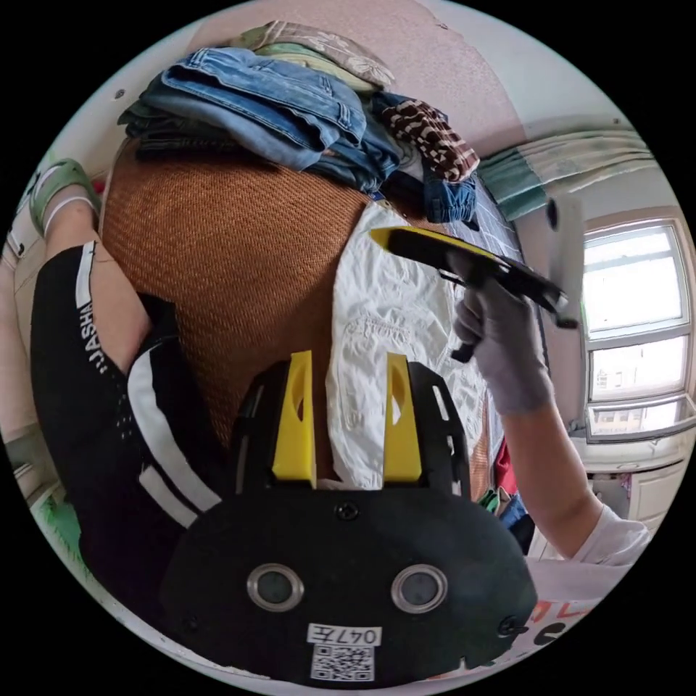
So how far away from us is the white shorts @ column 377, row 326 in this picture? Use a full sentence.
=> The white shorts @ column 377, row 326 are at a depth of 19.0 in.
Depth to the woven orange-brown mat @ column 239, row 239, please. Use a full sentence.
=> The depth at the woven orange-brown mat @ column 239, row 239 is 11.9 in.
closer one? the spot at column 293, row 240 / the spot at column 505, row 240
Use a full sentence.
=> From the camera's viewpoint, the closer of the spot at column 293, row 240 and the spot at column 505, row 240 is the spot at column 293, row 240.
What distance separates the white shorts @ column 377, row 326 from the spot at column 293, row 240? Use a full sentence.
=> The direct distance between the white shorts @ column 377, row 326 and the spot at column 293, row 240 works out to 10.6 in.
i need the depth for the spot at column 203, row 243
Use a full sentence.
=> Measured from the camera, the spot at column 203, row 243 is 10.6 in away.
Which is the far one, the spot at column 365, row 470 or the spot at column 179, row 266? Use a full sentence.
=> For the spot at column 365, row 470 versus the spot at column 179, row 266, the deeper object is the spot at column 365, row 470.
